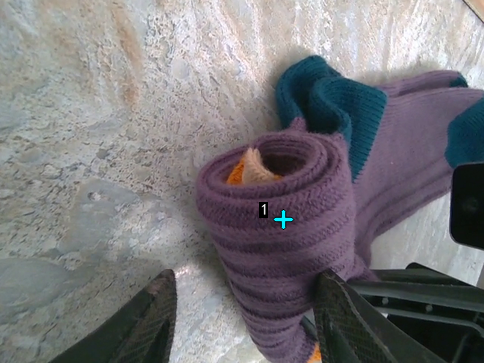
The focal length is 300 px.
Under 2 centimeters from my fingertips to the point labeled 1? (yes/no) No.
